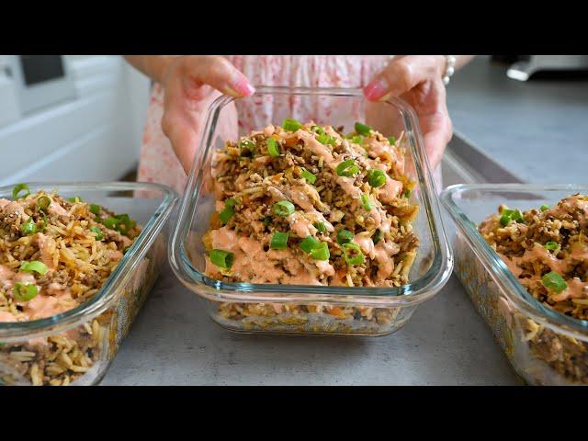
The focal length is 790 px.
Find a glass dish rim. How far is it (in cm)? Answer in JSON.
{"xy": [317, 293], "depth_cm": 42.6}
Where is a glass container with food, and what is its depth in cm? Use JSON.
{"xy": [312, 217], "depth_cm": 46.8}
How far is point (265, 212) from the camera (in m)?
0.48
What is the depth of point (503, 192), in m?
0.58
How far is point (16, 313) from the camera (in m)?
0.43
